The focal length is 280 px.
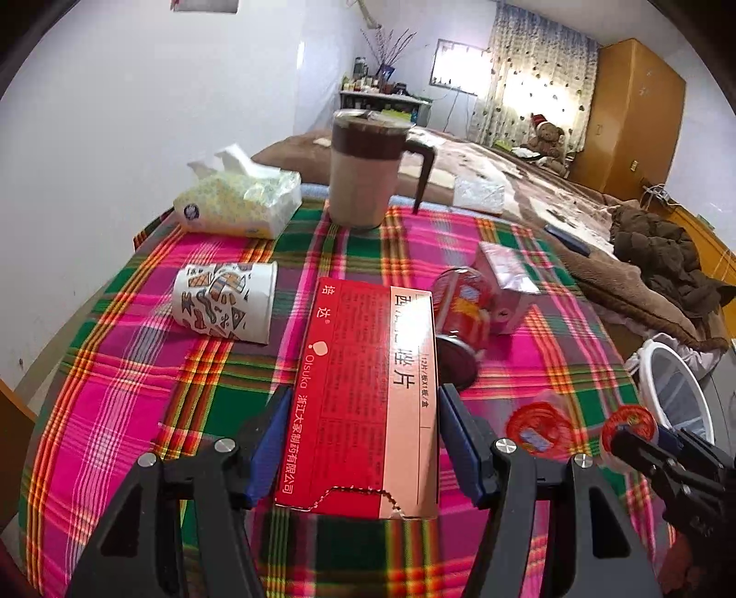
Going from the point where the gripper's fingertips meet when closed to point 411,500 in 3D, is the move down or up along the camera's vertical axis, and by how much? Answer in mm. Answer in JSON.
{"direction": "down", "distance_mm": 30}

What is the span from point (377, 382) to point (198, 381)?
0.129m

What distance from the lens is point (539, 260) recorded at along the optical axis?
0.342 m

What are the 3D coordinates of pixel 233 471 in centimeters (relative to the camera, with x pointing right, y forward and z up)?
(-3.8, 6.9, -4.5)

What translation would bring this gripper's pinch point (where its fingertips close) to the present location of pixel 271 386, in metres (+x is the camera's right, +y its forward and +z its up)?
(-0.059, 0.043, -0.009)

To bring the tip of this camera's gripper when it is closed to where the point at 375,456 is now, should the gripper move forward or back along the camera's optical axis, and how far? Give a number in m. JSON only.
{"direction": "back", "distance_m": 0.036}

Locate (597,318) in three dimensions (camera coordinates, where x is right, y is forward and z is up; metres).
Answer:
(0.301, 0.275, 0.000)

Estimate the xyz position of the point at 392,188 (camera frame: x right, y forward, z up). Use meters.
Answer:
(0.033, 0.306, 0.152)

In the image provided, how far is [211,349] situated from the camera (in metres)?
0.184

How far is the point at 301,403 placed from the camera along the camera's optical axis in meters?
0.104

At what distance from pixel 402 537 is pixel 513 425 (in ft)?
0.320

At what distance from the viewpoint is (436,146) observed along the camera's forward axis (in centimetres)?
112.1

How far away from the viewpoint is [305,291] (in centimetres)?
23.9

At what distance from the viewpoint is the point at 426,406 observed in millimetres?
108

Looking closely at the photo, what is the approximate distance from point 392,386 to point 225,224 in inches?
10.30

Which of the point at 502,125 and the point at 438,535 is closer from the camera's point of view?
the point at 438,535

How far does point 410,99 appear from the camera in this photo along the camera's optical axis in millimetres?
1801

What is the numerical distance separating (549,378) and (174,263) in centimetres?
37.5

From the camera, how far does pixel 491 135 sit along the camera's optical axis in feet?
6.391

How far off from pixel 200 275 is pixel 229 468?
0.159 m

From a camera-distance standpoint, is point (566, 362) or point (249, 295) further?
point (566, 362)

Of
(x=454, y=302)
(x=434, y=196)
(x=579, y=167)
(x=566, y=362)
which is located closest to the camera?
(x=454, y=302)

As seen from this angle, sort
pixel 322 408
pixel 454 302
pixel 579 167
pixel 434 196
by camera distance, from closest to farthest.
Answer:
1. pixel 322 408
2. pixel 454 302
3. pixel 434 196
4. pixel 579 167

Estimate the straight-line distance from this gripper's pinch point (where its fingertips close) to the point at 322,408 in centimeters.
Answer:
3.1

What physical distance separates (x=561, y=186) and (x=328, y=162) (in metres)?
1.373

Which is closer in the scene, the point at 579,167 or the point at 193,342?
the point at 193,342

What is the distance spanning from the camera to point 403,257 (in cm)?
29.4
